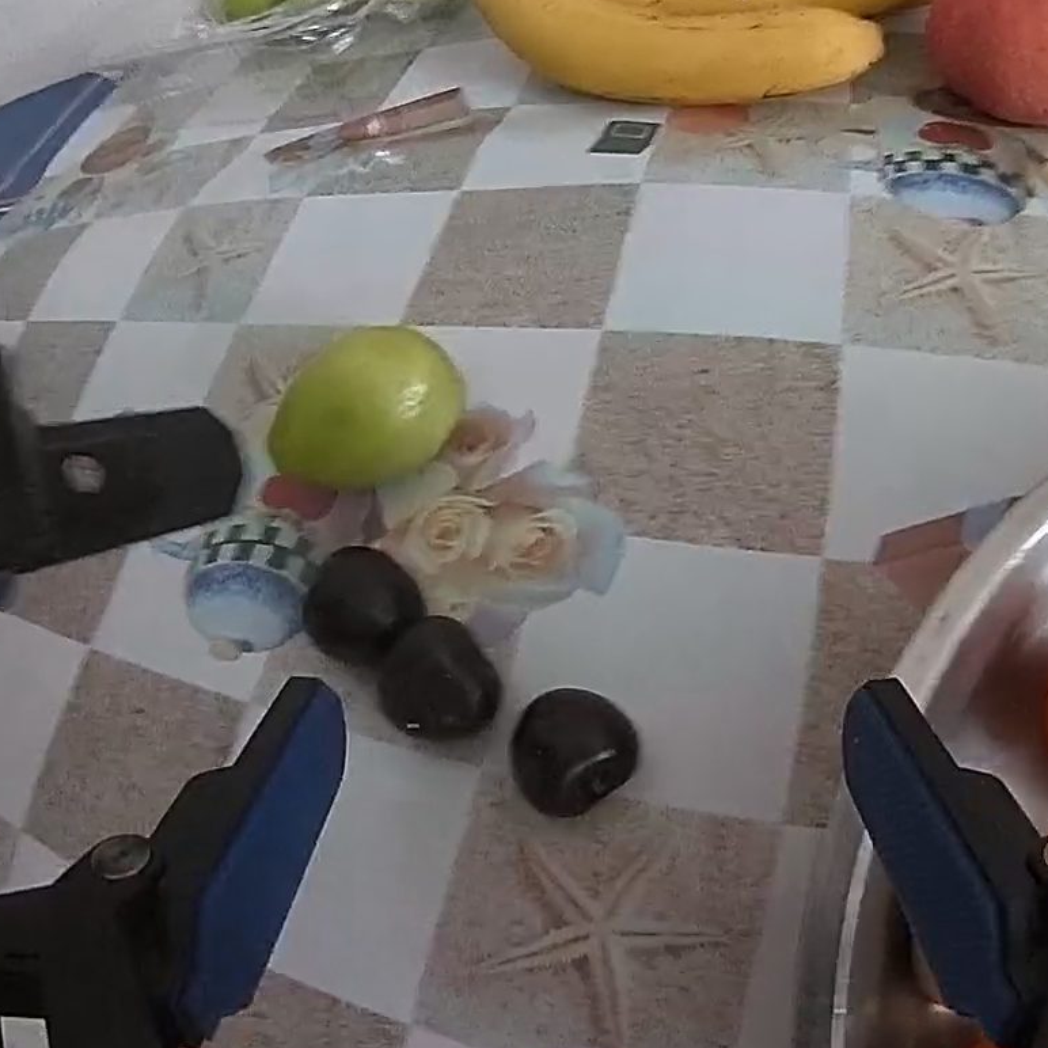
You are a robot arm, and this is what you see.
(1) Can I get the width of the small dark round fruit seen at (572,750)? Round it.
Solution: About 1 in.
